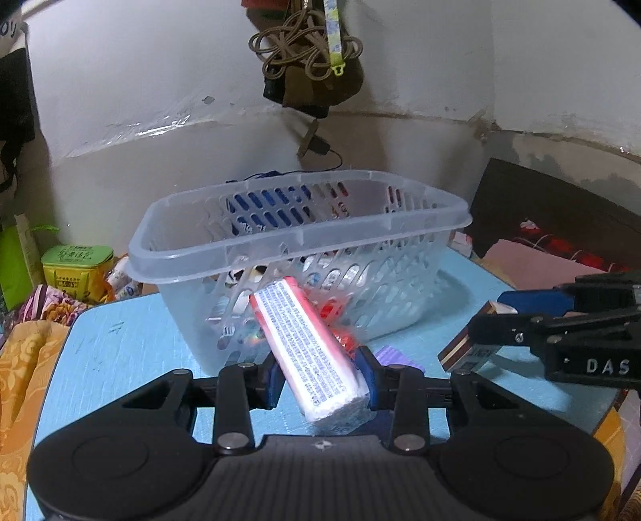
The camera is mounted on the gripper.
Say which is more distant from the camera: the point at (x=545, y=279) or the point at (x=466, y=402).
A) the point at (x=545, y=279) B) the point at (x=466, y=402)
A)
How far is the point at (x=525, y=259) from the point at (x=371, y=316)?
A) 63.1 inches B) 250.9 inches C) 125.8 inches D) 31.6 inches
D)
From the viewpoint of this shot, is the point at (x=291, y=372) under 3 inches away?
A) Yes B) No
B)
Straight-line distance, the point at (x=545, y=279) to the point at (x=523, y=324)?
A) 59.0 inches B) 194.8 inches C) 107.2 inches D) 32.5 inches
D)
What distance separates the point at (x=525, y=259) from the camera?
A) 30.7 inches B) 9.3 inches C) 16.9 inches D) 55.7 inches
A)
